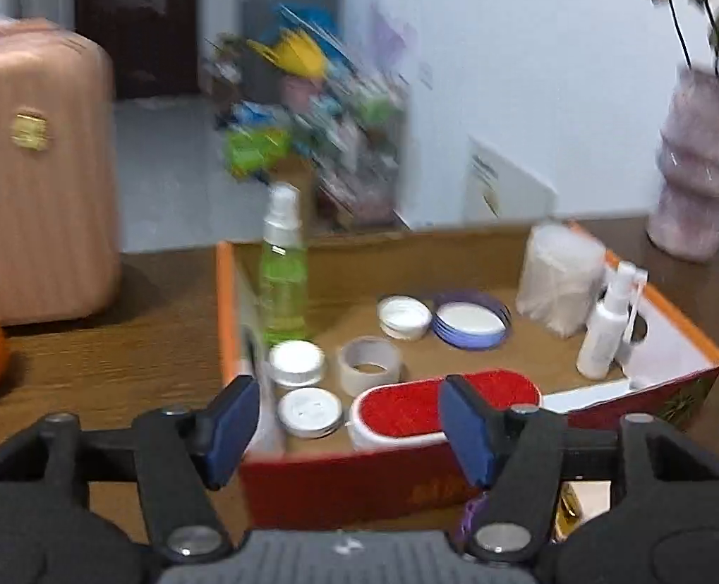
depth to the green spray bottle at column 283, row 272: 383 mm
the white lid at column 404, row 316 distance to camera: 435 mm
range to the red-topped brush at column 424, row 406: 327 mm
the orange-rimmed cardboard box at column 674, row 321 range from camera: 355 mm
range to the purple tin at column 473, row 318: 449 mm
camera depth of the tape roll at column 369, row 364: 391 mm
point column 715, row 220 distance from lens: 566 mm
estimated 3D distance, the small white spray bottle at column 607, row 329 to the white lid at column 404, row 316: 165 mm
